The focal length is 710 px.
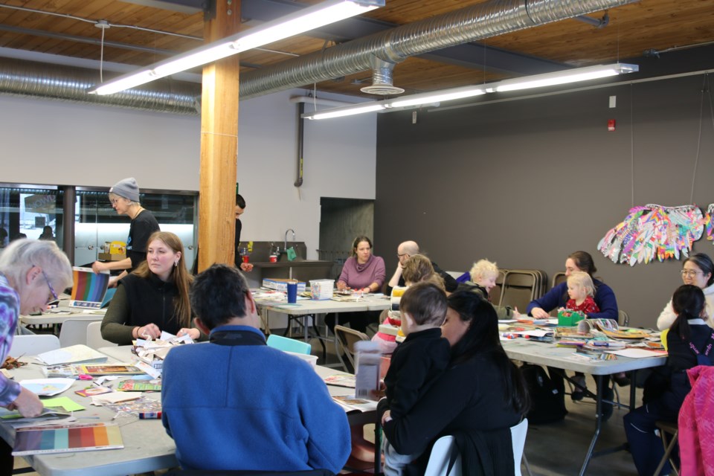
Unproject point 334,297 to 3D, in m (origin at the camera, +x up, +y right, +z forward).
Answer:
(-0.59, -0.23, 7.03)

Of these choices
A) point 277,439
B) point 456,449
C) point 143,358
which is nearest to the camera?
point 277,439

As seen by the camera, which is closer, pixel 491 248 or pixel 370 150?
pixel 491 248

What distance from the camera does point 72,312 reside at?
5352mm

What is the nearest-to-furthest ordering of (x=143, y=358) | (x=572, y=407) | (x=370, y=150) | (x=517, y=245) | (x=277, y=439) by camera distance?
1. (x=277, y=439)
2. (x=143, y=358)
3. (x=572, y=407)
4. (x=517, y=245)
5. (x=370, y=150)

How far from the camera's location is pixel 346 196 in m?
10.9

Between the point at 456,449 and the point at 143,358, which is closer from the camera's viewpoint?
the point at 456,449

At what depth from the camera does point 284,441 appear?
2104 mm

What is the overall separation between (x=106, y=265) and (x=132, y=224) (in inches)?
18.2

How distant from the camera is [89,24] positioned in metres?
7.25

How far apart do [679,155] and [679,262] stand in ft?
3.77

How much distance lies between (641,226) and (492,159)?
2.31 m

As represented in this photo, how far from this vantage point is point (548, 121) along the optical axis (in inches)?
347

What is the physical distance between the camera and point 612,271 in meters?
8.13

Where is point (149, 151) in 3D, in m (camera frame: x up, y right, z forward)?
(1.12, -2.67, 9.12)

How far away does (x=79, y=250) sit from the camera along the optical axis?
28.7 ft

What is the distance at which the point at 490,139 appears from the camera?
9492 mm

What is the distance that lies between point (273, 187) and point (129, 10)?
12.7 feet

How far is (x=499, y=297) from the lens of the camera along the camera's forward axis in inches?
357

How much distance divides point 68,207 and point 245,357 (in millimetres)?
7259

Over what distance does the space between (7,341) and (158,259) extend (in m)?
1.86

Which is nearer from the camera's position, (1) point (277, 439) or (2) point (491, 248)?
(1) point (277, 439)

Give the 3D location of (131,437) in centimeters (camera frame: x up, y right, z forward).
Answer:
(-66, -74, 233)
